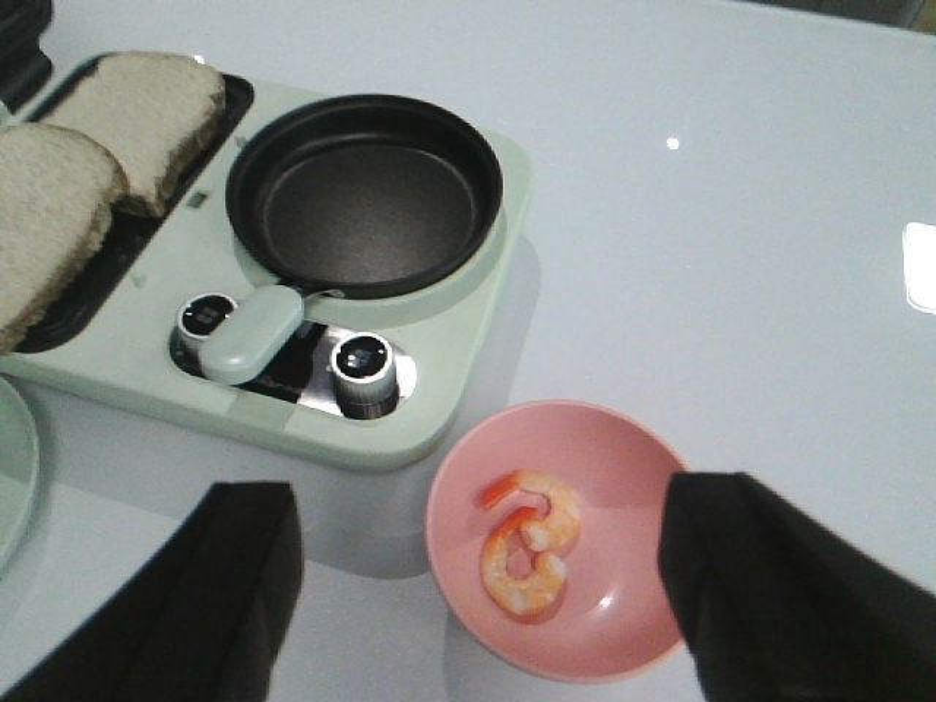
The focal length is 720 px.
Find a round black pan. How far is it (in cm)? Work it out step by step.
Location: (361, 196)
Edges: (227, 196), (500, 196)
Apparent span = 500 − 227 = 273 px
Physical span ≈ 16.2 cm
Distance = focal length × physical span ÷ apparent span = 720 × 16.2 ÷ 273 = 42.7 cm
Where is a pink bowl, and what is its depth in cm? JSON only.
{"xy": [612, 628], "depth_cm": 34.1}
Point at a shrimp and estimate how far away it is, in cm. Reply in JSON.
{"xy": [528, 595], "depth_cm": 35.0}
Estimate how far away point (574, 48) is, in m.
0.657
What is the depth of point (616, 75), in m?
0.636
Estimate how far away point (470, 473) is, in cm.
36.4
